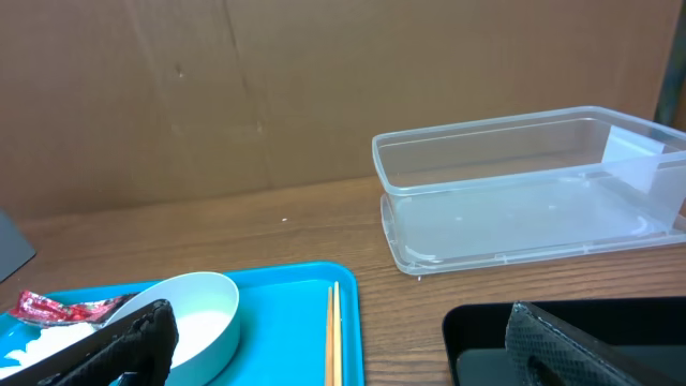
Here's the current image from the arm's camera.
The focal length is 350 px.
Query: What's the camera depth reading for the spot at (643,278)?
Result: 32.5 cm
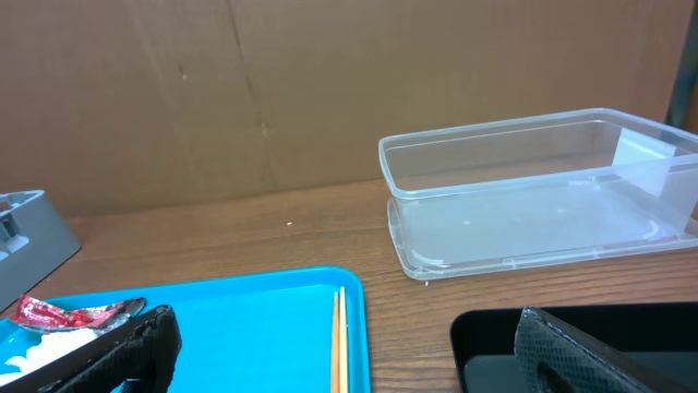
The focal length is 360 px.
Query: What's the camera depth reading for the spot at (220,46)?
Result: 53.4 cm
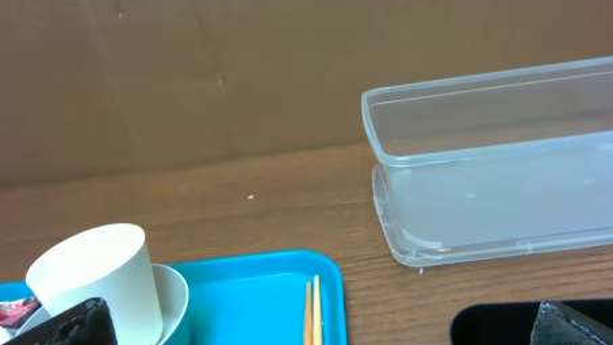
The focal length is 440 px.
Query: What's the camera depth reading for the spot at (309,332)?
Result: 32.7 cm
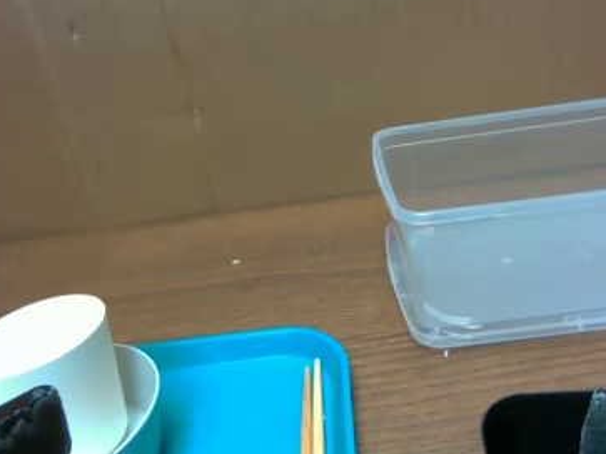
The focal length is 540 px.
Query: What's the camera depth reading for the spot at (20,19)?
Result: 55.8 cm
